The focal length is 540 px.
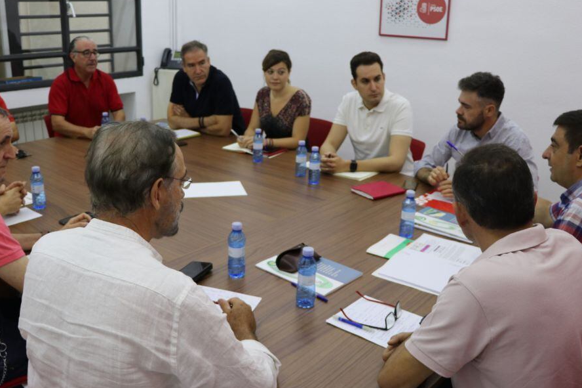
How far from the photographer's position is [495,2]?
4092mm

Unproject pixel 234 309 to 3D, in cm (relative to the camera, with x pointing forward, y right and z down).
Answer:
(158, -17, 34)

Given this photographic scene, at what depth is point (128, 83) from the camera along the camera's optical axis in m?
5.99

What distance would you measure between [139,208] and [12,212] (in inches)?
57.7

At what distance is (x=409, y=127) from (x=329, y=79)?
1.81m

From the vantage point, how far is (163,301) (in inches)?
43.9

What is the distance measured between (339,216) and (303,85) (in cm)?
299

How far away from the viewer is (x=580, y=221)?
1936 millimetres

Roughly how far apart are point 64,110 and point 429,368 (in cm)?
369

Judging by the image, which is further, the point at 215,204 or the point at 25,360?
the point at 215,204

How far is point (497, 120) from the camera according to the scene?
3.15m

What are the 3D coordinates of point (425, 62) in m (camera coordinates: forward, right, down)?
(4.51, 1.12, -1.09)

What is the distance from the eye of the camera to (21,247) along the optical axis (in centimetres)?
192

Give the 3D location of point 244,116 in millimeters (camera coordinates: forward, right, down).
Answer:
(4665, -402, -672)

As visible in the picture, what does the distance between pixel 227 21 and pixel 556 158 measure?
437cm

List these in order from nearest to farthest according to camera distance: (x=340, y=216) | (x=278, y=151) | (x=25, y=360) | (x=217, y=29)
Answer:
(x=25, y=360) < (x=340, y=216) < (x=278, y=151) < (x=217, y=29)

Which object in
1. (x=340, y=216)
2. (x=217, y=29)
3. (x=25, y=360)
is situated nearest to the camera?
(x=25, y=360)

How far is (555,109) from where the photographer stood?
4010mm

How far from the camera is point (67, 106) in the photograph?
4.24 meters

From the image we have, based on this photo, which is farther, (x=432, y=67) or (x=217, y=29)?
(x=217, y=29)

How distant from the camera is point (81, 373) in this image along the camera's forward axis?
45.0 inches

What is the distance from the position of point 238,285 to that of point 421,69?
324 cm

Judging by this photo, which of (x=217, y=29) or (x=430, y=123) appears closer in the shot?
(x=430, y=123)
